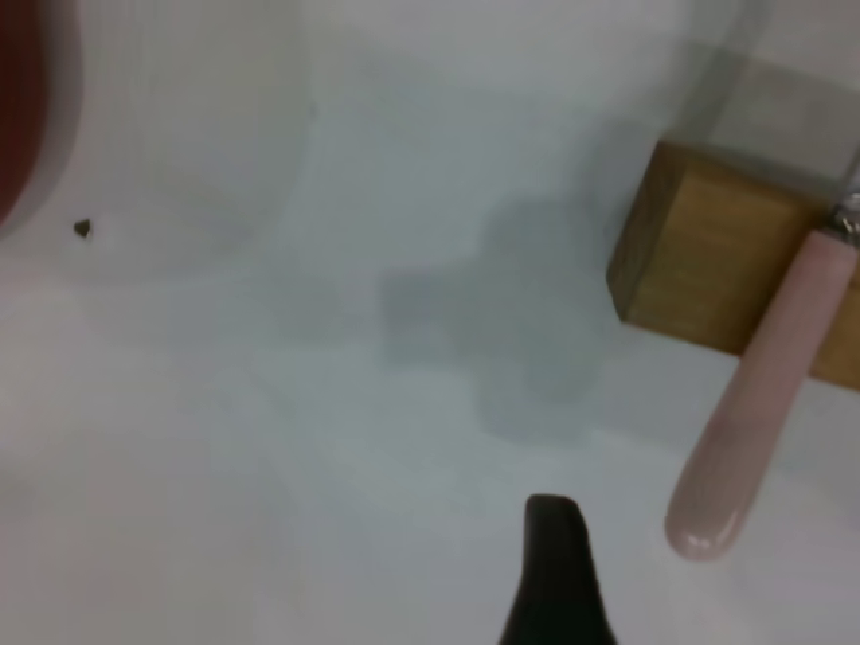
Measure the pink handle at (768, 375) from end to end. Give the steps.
Real size ≈ 6.4 cm
Opposite edges: (685, 556), (832, 238)
Size in pixels = √((832 − 685)² + (556 − 238)²) = 350 px
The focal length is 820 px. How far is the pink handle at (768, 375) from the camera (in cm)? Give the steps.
Depth = focal length × real size / size in pixels = 820 × 6.4 / 350 = 15.0 cm
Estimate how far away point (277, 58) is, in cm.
17.7
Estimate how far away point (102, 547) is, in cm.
22.8
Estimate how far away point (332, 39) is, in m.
0.17
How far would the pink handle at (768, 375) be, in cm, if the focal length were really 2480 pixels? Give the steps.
Depth = focal length × real size / size in pixels = 2480 × 6.4 / 350 = 45.3 cm
